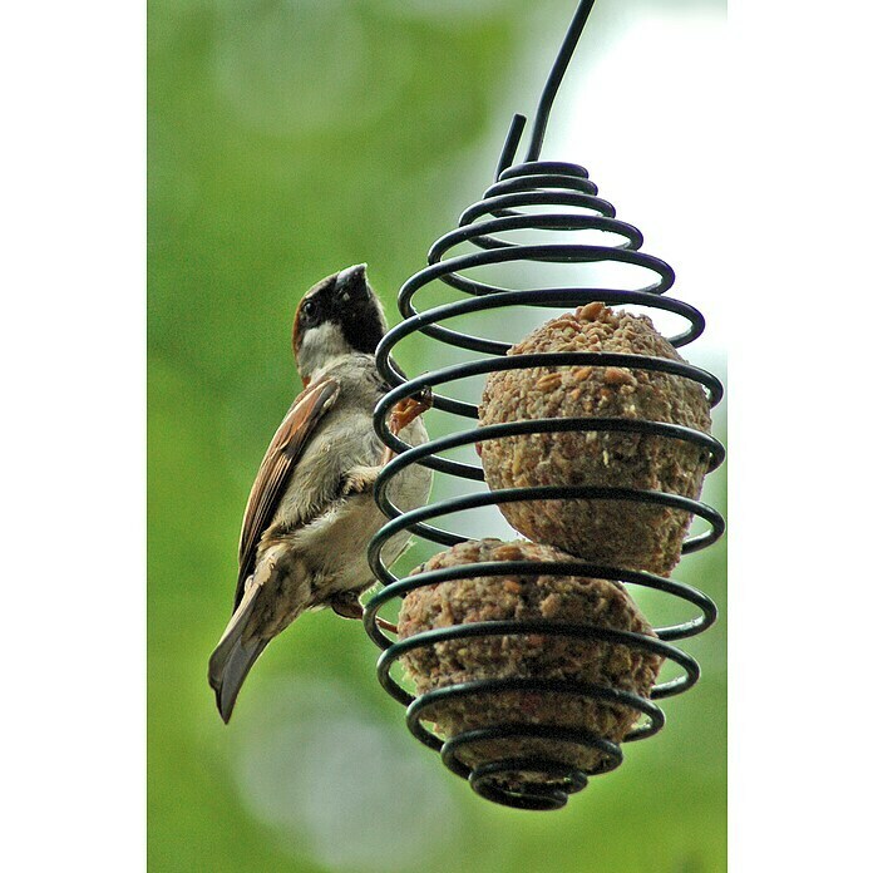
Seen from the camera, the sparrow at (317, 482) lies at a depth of 569 millimetres.
